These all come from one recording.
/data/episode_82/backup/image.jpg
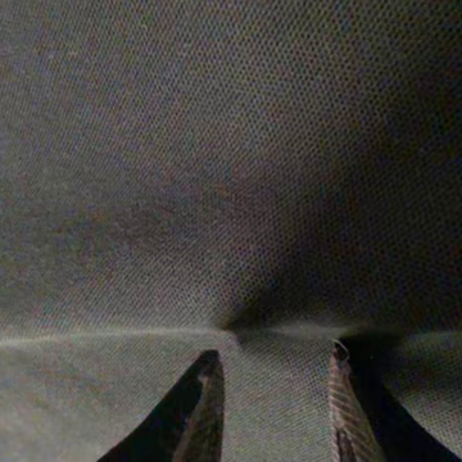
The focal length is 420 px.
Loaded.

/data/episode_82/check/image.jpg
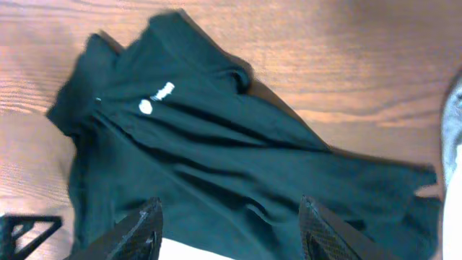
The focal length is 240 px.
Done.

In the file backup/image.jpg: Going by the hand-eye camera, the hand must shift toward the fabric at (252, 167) up.
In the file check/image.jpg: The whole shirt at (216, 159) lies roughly 305 mm from the fingertips.
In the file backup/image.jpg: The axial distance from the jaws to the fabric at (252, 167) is 12 mm.
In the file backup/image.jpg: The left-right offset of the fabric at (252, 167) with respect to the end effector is 5 mm left.
